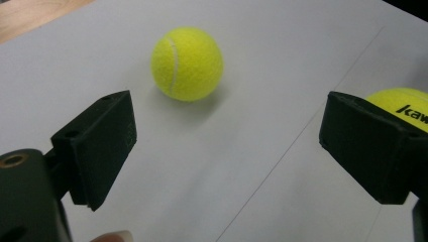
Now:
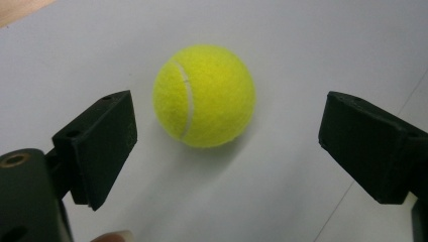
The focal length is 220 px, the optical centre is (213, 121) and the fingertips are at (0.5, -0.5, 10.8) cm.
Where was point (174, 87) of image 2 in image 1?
[165, 50]
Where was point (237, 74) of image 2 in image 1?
[212, 48]
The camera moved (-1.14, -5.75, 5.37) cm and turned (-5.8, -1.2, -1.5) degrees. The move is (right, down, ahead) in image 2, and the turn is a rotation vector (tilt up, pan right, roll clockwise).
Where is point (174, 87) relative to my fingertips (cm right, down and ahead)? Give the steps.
Same point in image 1: (165, 50)
Lens distortion: small
With the camera's turn undone = (165, 50) rotated by (5.8, 1.2, 1.5) degrees = (170, 24)
Shift in y = 24 - 87 = -63 px
Pixels from centre = 24 - 121 = -97 px
Depth = (focal length * move down - pixels from centre * move ahead) / shift = (220 * (-5.75) - (-97) * 5.37) / (-63) = (-1265 - (-520.89)) / (-63) = -744.11 / (-63) = 11.8 cm
Right of the camera = (x - centre x) * depth / focal length = (174 - 213) * 11.8 / 220 = -2.1 cm
Down from the camera = (y - centre y) * depth / focal length = (87 - 121) * 11.8 / 220 = -1.8 cm
Offset = (right, down, depth) - fingertips = (-2.1, -1.8, 11.8) - (0.5, -0.5, 10.8) = (-2.6, -1.3, 1.0) cm
If I closed now, would that point be between the fingertips? maybe
